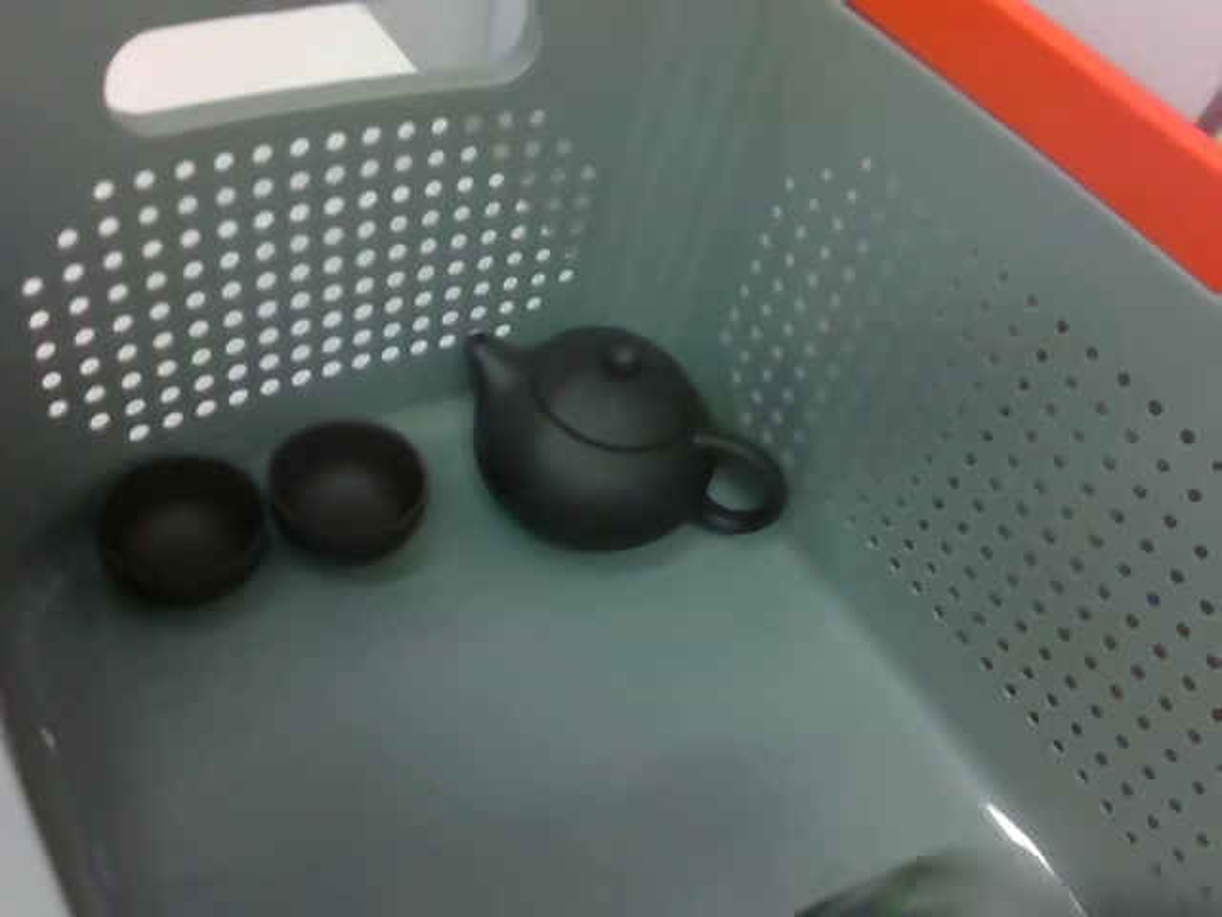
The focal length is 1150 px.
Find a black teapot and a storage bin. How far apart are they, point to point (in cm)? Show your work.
Black teapot: at (600, 447), depth ≈ 36.3 cm
Storage bin: at (965, 654), depth ≈ 35.5 cm
Offset across the image ≈ 12.8 cm
Depth offset = 36.3 − 35.5 = 0.8 cm
Distance = √(offset across the image² + depth offset²) = √(12.8² + 0.8²) = 12.8 cm
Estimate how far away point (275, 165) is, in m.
0.304
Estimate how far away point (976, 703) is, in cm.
35.7
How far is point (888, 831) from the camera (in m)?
0.341
